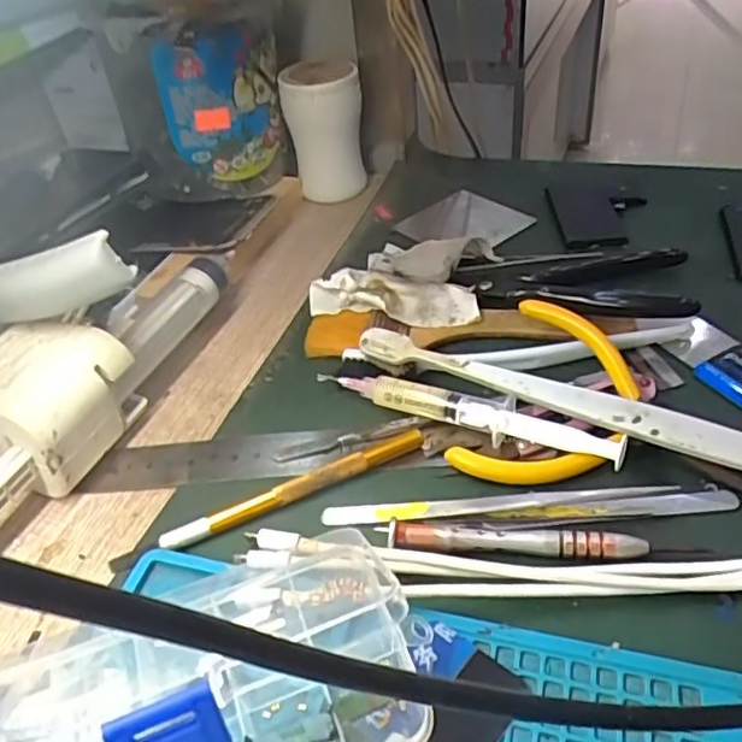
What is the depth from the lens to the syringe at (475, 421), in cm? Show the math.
Edge pixels: (319, 376), (624, 458)
True size across the view ~ 13.9 cm
Size in pixels = sqrt((624 - 319)**2 + (458 - 376)**2) = 316 px
Focal length ~ 670 px
Depth = focal length * true size / size in pixels = 670 * 13.9 / 316 = 29.5 cm
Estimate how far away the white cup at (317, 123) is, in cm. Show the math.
Edge pixels: (319, 60), (330, 203)
True size across the view ~ 10.1 cm
Size in pixels = sqrt((330 - 319)**2 + (203 - 60)**2) = 143 px
Depth = focal length * true size / size in pixels = 670 * 10.1 / 143 = 47.3 cm
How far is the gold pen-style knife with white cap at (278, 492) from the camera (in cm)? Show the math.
Edge pixels: (160, 547), (423, 435)
True size across the view ~ 11.9 cm
Size in pixels = sqrt((423 - 160)**2 + (547 - 435)**2) = 286 px
Depth = focal length * true size / size in pixels = 670 * 11.9 / 286 = 27.9 cm
